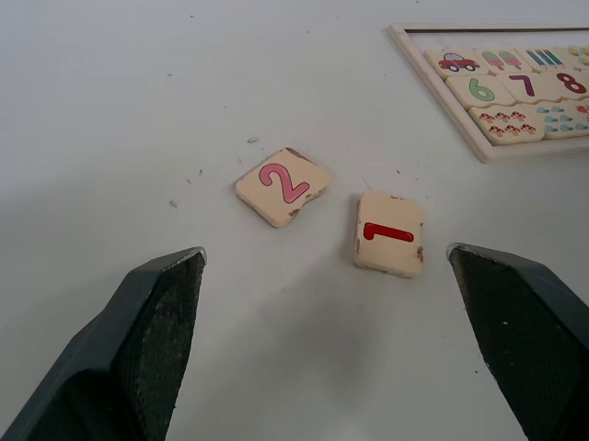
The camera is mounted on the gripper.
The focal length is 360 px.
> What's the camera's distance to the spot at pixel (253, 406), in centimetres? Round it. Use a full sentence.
The range from the camera to the spot at pixel (253, 406) is 11 centimeters.
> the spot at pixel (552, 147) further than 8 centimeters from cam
yes
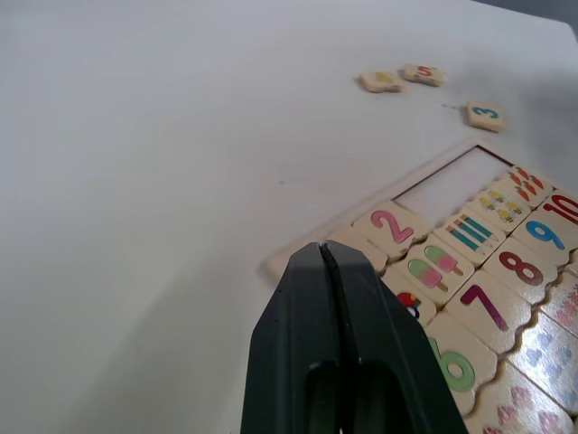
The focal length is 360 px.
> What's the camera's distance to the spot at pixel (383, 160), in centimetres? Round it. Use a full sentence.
The range from the camera to the spot at pixel (383, 160) is 23 centimeters.
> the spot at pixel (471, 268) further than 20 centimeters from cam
no
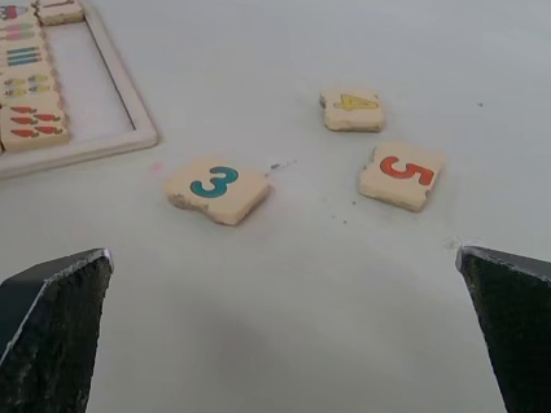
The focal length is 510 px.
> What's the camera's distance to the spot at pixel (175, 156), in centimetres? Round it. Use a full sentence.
The range from the camera to the spot at pixel (175, 156) is 22 centimeters.
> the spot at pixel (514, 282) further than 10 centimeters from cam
no
